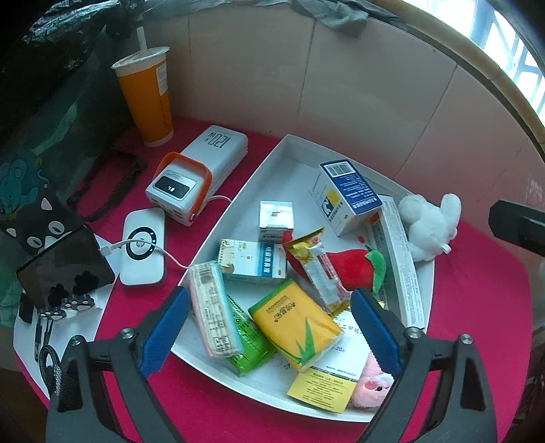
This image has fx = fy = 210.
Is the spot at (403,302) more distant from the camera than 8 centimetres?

yes

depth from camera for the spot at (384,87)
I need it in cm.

approx. 20 centimetres

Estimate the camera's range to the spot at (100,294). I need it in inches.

approx. 7 inches

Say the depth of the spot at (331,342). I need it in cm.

approx. 14 centimetres

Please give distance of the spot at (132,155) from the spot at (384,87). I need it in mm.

approx. 394 millimetres

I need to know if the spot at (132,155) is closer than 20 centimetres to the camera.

no

